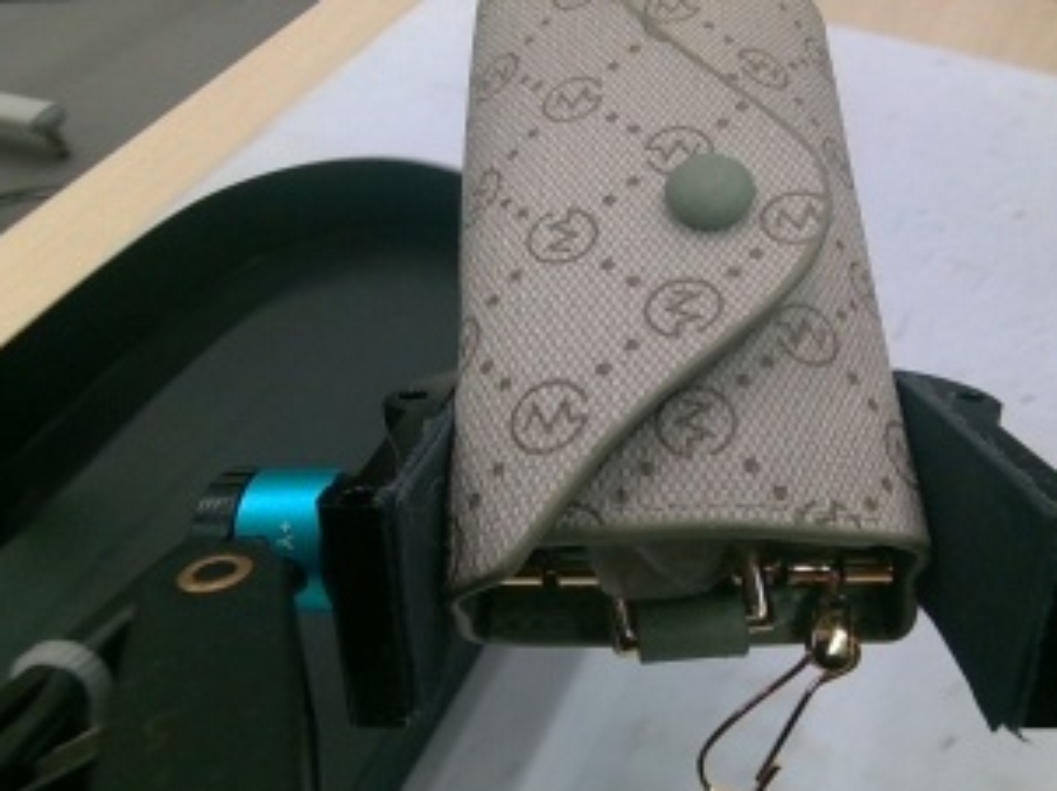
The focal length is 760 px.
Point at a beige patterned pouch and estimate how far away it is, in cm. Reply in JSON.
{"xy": [684, 481], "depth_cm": 7.4}
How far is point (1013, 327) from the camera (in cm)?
25.3
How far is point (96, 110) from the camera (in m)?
1.399
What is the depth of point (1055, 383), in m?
0.239
